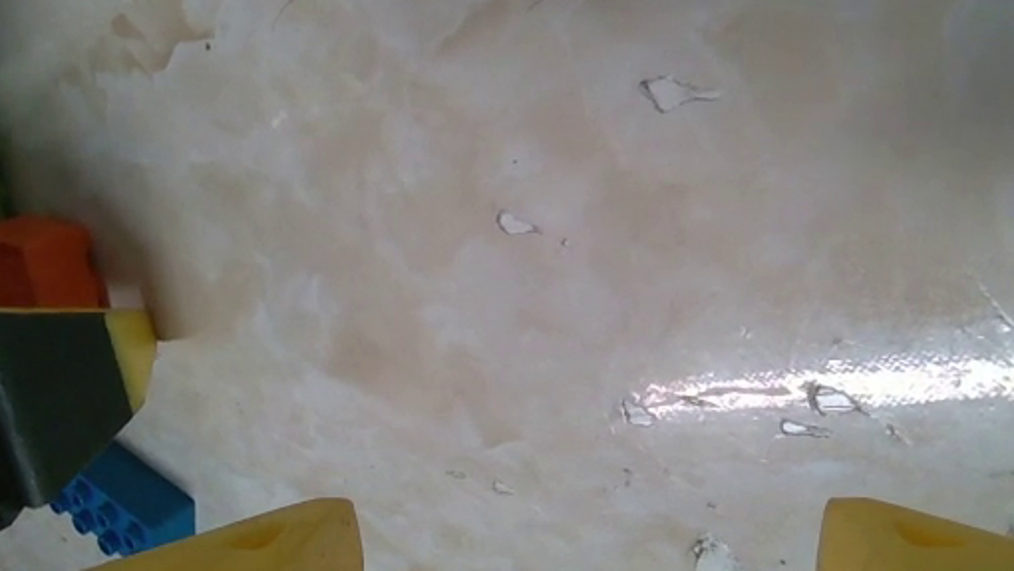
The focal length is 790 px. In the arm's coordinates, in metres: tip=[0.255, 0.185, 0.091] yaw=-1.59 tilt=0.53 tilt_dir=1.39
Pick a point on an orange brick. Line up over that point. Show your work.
Orange brick: at (38, 263)
Spot straight below the gripper: (786, 287)
Gap right in the picture ~ -0.255 m
Gap up in the picture ~ -0.038 m (measured in the arm's xy plane; from this camera angle, the point appears above the landing spot)
Picture right, in the arm's axes = (cos(yaw), sin(yaw)) = (cos(-1.59), sin(-1.59)) = (-0.019, -1.000)
Picture up, in the arm's axes = (-sin(yaw), cos(yaw)) = (1.000, -0.019)
Move = gap right * picture right + gap up * picture up = -0.255 * (-0.019, -1.000) + (-0.038) * (1.000, -0.019) = (-0.033, 0.256) m
Goal = tip + move = (0.255, 0.185) + (-0.033, 0.256) = (0.222, 0.441) m
Distance to move = sqrt((-0.033)**2 + 0.256**2) = 0.258 m
Lined up before moving (within 0.02 m)? 0.258 >= 0.02, so no
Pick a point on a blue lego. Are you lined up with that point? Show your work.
Blue lego: at (118, 500)
Spot straight below the gripper: (786, 287)
Gap right in the picture ~ -0.244 m
Gap up in the picture ~ -0.137 m
Picture right, in the arm's axes = (cos(yaw), sin(yaw)) = (cos(-1.59), sin(-1.59)) = (-0.019, -1.000)
Picture up, in the arm's axes = (-sin(yaw), cos(yaw)) = (1.000, -0.019)
Move = gap right * picture right + gap up * picture up = -0.244 * (-0.019, -1.000) + (-0.137) * (1.000, -0.019) = (-0.132, 0.247) m
Goal = tip + move = (0.255, 0.185) + (-0.132, 0.247) = (0.123, 0.432) m
Distance to move = sqrt((-0.132)**2 + 0.247**2) = 0.280 m
Lined up (within 0.02 m)? 0.280 >= 0.02, so no
